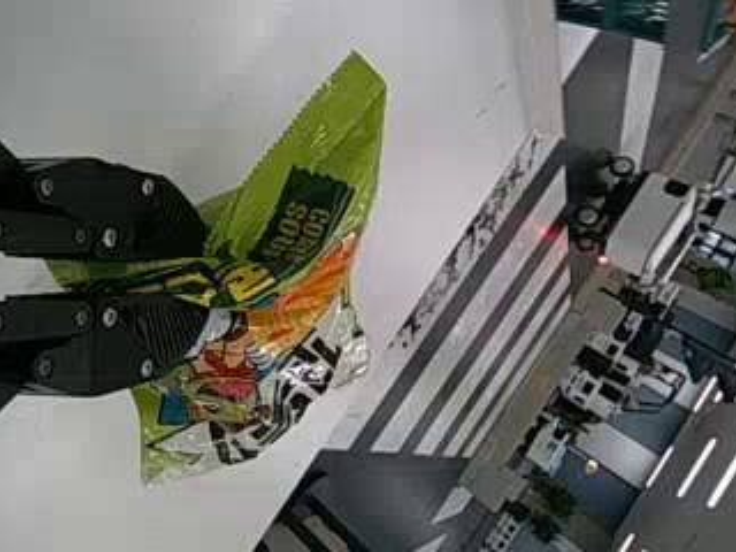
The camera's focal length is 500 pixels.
How far from the camera would you say point [530, 435] is (m)? Just the number.
Answer: 8.56
Is the camera closer to point [734, 79] than to point [645, 175]? (Y/N)
Answer: N
Could you estimate how far point [169, 148] is from the camera (m)? Just the number.
Answer: 0.28
How much distance lies between point [530, 435] and point [327, 42], point to point (m)? Just the number.
Answer: 9.16
Can you measure point [477, 477] to point [488, 332] (m)? Just the number.
Answer: 3.07
Let me know the depth of point [488, 332]. [m] Just the number.
Answer: 3.86
